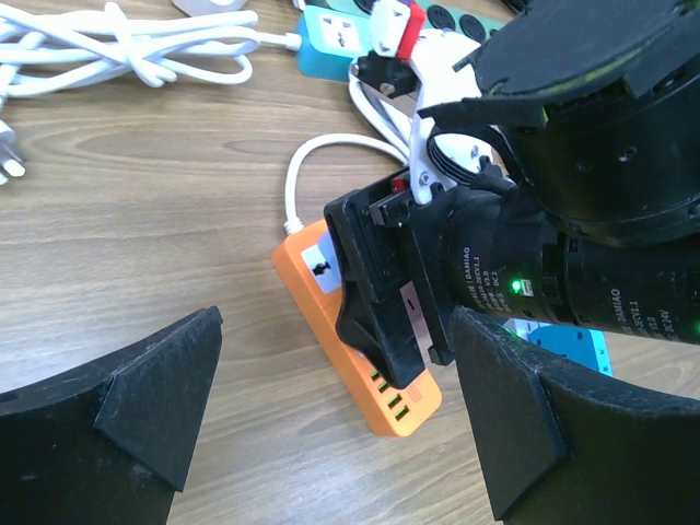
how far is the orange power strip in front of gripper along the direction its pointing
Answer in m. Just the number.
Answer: 0.024
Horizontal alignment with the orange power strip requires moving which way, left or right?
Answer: right
